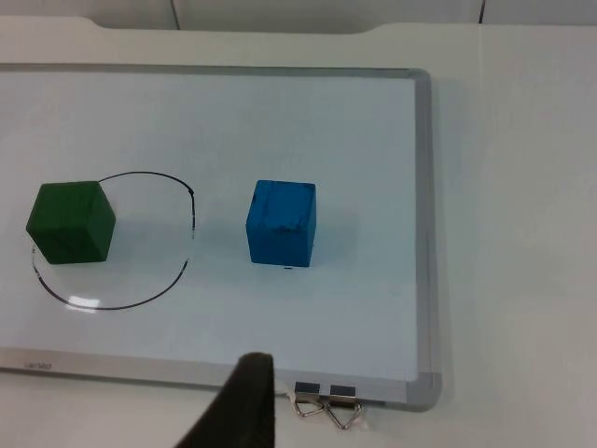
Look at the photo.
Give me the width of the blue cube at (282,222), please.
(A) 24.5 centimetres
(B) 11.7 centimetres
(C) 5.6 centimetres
C
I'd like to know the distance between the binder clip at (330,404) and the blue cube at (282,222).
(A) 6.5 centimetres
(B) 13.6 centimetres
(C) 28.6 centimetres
B
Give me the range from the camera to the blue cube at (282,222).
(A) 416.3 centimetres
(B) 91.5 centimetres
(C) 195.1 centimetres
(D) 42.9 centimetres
D
